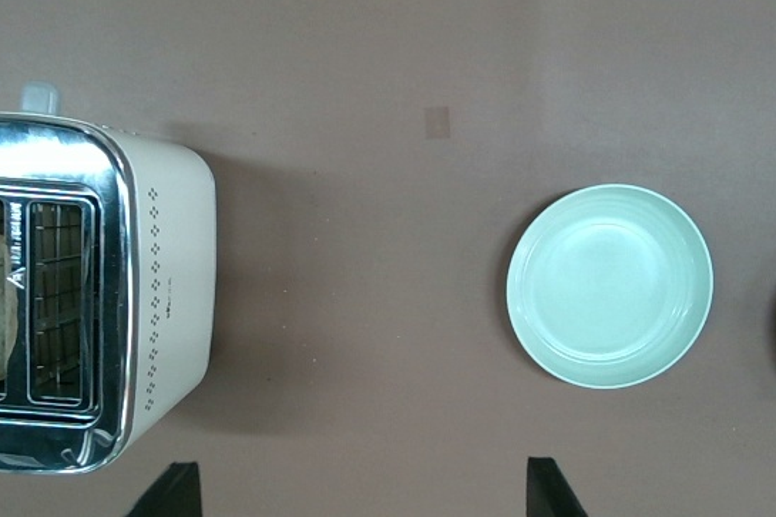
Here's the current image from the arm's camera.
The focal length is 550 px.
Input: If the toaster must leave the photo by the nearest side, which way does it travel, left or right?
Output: left
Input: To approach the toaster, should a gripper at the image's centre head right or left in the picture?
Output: left
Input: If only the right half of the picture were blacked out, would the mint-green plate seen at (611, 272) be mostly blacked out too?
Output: yes
